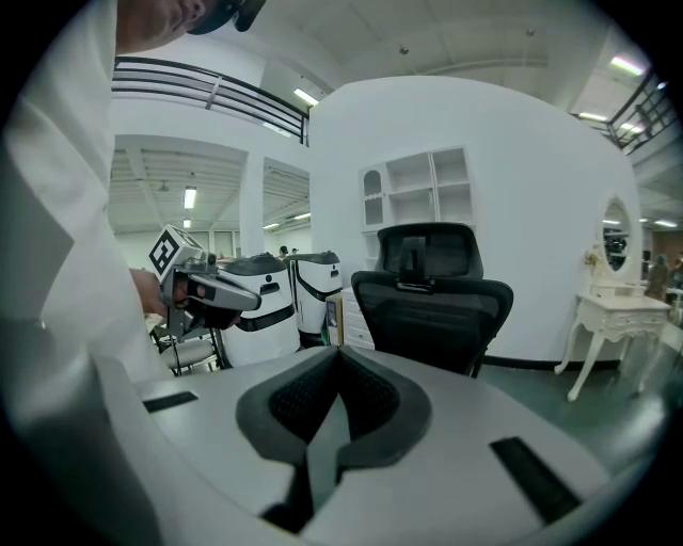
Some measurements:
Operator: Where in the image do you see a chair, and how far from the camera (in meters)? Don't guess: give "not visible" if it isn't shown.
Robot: column 433, row 299, 0.41 m
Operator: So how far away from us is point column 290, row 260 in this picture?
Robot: It's about 1.64 m away.
